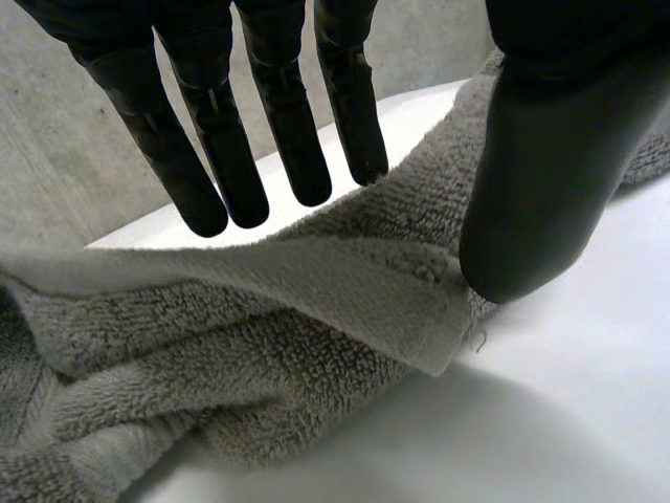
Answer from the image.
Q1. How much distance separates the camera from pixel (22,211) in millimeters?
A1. 515 millimeters, roughly.

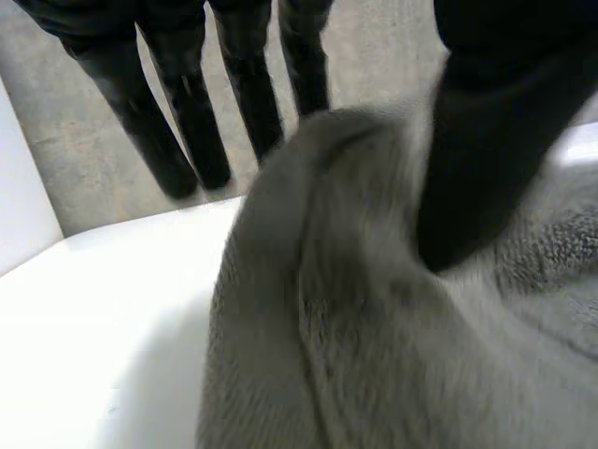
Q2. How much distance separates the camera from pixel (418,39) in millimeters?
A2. 544 millimeters, roughly.

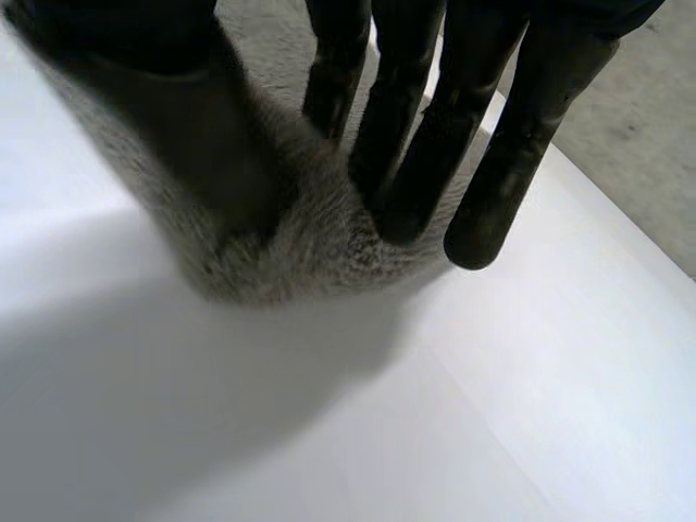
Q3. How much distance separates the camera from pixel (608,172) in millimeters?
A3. 579 millimeters, roughly.

